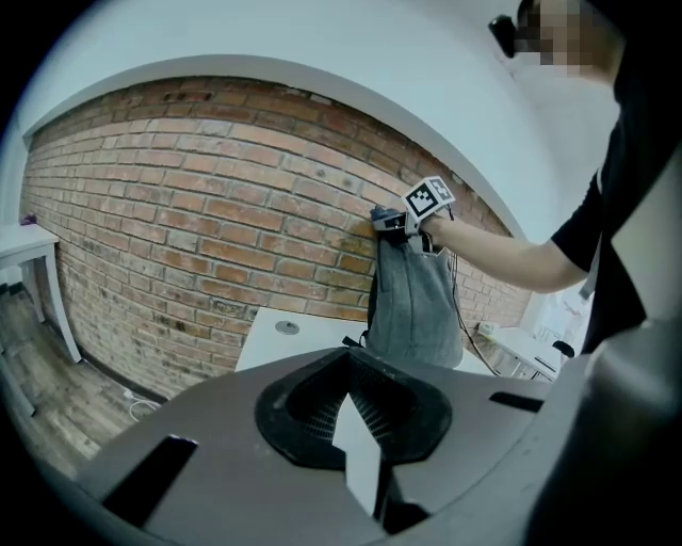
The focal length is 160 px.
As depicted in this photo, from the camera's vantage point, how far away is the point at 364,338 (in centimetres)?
39.4

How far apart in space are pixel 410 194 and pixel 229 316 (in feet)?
1.971

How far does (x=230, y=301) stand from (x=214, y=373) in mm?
349

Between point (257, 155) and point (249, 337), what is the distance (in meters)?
0.479

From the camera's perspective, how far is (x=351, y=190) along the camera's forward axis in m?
0.458

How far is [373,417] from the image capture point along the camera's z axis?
0.078 metres

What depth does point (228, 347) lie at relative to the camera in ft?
1.513

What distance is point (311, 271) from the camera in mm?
483

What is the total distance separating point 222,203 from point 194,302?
0.322m

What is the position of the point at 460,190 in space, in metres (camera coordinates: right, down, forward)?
(0.517, -0.355, 0.571)

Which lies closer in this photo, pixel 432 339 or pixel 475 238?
pixel 475 238

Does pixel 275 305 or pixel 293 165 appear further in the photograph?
pixel 275 305

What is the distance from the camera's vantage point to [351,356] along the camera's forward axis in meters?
0.097

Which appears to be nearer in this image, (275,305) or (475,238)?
(475,238)

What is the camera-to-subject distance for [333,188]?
1.452 ft

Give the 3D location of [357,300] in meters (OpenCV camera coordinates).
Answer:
(0.050, 0.102, 0.551)

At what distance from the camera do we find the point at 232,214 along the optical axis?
15.07 inches

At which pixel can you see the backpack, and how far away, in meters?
(417, 310), 0.319 meters
